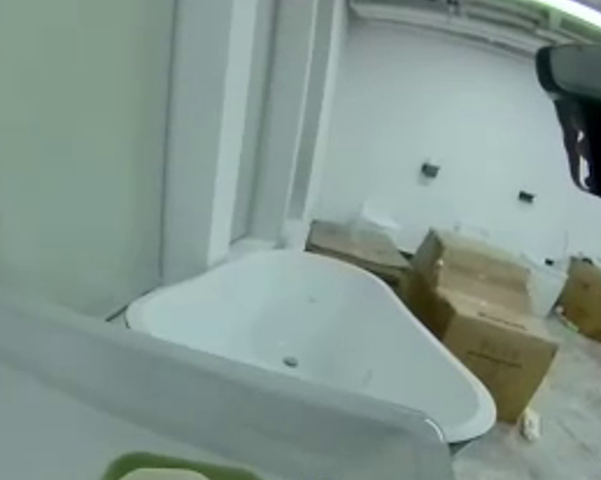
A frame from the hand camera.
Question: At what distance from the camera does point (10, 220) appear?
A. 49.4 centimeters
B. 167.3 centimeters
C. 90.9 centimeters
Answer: A

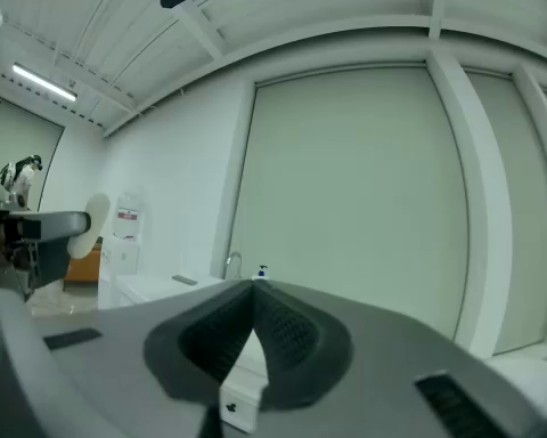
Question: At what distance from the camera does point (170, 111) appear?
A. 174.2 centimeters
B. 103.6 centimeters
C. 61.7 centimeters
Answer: A

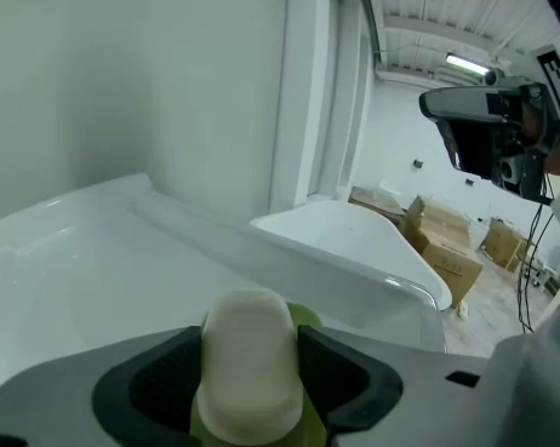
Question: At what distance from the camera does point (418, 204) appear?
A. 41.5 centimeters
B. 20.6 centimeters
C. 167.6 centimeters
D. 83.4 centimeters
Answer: C

